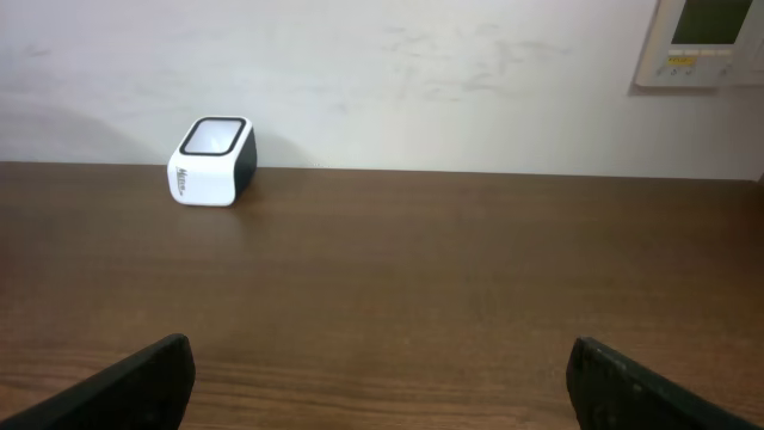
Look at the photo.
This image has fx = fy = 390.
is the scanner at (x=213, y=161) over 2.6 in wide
Yes
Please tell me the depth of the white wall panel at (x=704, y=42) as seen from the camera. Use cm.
About 51 cm
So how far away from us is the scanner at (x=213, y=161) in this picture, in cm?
About 50 cm
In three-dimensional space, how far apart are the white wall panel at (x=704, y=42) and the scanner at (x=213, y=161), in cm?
About 67 cm
